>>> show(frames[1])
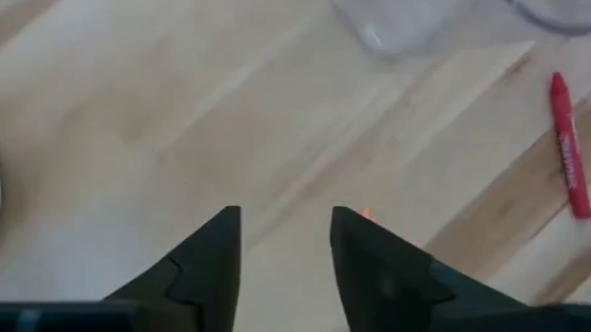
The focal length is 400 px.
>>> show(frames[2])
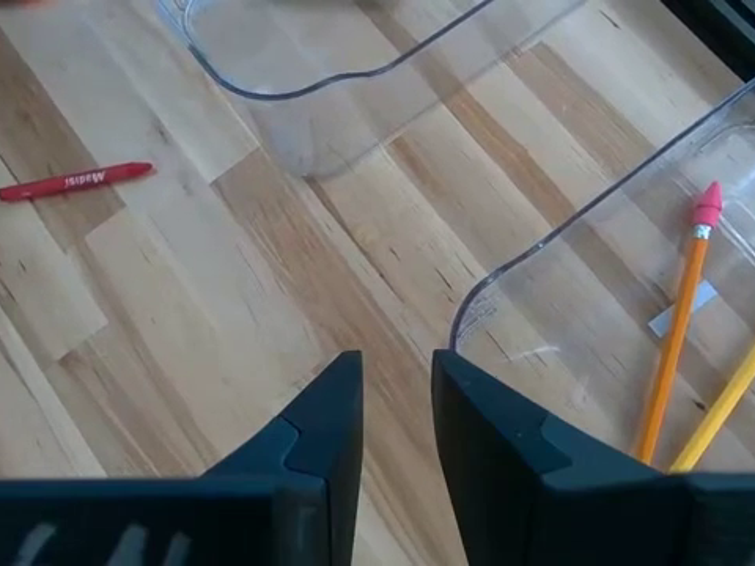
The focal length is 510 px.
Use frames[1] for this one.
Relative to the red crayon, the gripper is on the left.
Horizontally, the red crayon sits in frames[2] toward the left.
